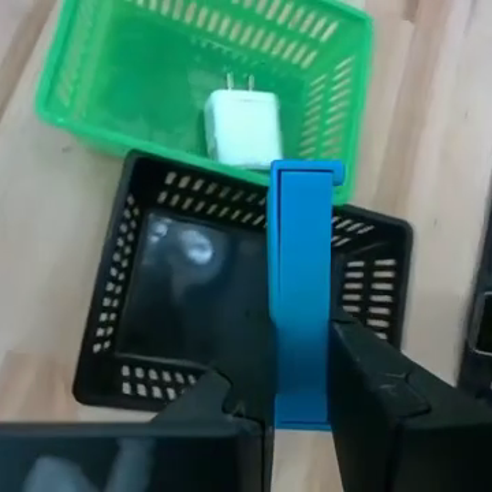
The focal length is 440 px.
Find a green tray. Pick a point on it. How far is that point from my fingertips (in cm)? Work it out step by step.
Where the fingertips would meet: pixel (299, 327), depth ≈ 11.0 cm
Green tray: pixel (142, 55), depth ≈ 25.5 cm
Ahead = object depth - fingertip depth = 25.5 - 11.0 = 14.5 cm
Right of the fingertips ≈ -7.7 cm
Down from the fingertips ≈ -13.2 cm
Total distance = √(ahead² + right² + down²) = √(14.5² + (-7.7)² + (-13.2)²) = 21.1 cm
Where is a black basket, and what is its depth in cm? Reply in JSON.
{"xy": [179, 291], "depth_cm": 24.8}
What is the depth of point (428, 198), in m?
0.314
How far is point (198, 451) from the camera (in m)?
0.035
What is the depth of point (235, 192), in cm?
22.1
